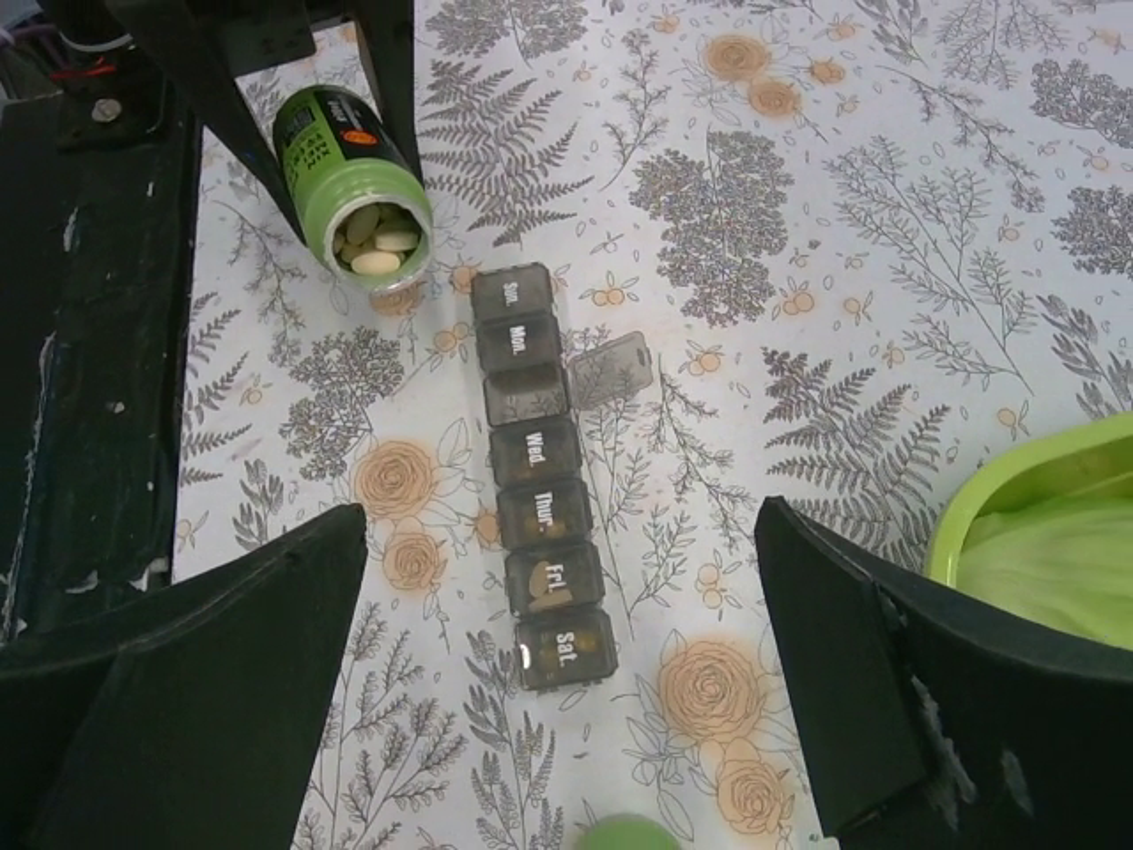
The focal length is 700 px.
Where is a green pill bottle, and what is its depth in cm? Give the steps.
Position in the image: (344, 167)
Edges: (296, 208), (408, 170)
Size in the image = √((408 - 296)² + (208 - 170)²) = 118 px
True size ≈ 4.4 cm
Depth = focal length · true size / size in the image = 700 · 4.4 / 118 = 26.1 cm
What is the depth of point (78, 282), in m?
0.396
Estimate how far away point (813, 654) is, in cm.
11.6
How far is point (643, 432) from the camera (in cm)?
33.3
